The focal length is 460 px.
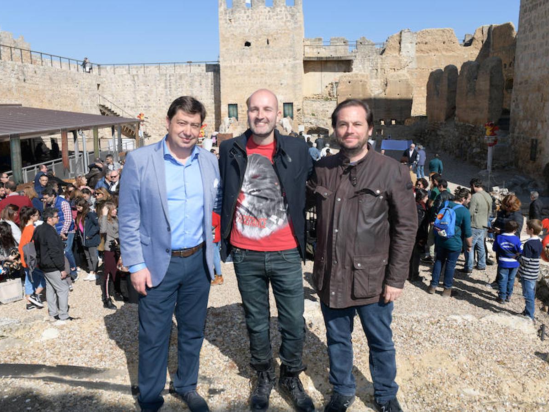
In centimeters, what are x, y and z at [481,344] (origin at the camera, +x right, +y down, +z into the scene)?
(163, 110, 364)

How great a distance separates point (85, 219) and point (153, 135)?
79.0ft

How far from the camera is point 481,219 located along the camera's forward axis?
7.18 metres

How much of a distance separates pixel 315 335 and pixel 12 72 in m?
20.8

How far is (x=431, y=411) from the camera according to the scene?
2835 mm

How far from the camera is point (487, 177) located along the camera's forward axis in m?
13.8

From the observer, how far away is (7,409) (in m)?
2.76

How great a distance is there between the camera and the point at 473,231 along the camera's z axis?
7.29m

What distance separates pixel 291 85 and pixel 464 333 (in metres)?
24.9

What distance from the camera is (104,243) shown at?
6010mm

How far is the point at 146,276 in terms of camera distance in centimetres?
259

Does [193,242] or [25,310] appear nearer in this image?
[193,242]

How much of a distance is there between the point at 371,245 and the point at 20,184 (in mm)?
10433

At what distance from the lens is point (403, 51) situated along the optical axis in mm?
28060

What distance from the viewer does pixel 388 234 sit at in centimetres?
265

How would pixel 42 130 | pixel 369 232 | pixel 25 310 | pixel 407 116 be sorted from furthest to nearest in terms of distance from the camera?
pixel 407 116
pixel 42 130
pixel 25 310
pixel 369 232

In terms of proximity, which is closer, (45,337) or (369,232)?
(369,232)

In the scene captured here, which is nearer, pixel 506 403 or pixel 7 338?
pixel 506 403

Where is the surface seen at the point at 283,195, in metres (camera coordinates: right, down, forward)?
(0.06, -0.07, 2.80)

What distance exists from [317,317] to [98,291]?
359cm

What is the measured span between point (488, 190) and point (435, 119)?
885 cm

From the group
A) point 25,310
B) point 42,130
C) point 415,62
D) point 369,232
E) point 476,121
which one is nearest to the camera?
point 369,232

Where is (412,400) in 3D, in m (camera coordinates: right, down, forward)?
(0.88, 1.24, 2.93)
